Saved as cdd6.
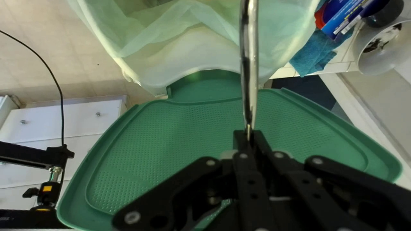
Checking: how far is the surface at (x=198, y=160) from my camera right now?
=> Looks like 12.3 cm.
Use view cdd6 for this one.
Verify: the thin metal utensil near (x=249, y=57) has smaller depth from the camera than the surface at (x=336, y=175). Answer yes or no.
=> no
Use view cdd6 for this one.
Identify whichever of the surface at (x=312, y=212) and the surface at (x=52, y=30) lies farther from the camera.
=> I'd go with the surface at (x=52, y=30).
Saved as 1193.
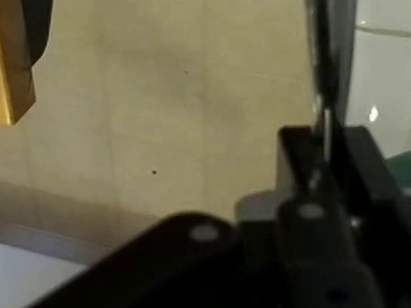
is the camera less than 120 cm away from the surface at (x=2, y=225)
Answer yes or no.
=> no
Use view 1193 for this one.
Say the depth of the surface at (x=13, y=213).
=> About 206.8 cm.
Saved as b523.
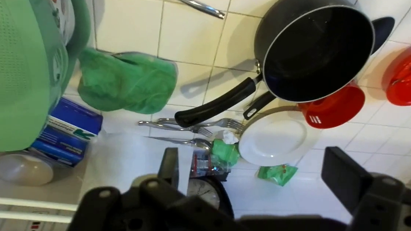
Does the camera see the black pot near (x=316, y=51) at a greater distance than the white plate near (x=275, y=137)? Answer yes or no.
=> no
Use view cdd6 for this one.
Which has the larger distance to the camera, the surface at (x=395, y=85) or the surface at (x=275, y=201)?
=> The surface at (x=395, y=85) is further.
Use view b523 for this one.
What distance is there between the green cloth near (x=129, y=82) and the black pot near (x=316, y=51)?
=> It's about 37.5 cm.
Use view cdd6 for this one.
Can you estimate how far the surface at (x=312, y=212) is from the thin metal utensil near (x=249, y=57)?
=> Roughly 9.4 cm in a straight line.
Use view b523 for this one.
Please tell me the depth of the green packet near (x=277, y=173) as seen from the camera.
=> 76.2 cm, roughly.
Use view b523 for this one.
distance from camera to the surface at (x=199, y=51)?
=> It's 52.6 cm away.
